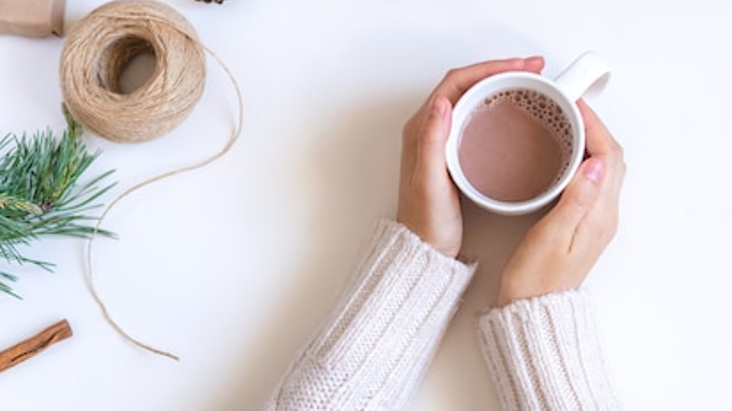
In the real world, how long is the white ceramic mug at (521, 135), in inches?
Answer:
4.5 inches.
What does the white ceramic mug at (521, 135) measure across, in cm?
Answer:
8.2 centimetres.
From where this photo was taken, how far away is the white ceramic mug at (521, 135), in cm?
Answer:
93.7 centimetres.
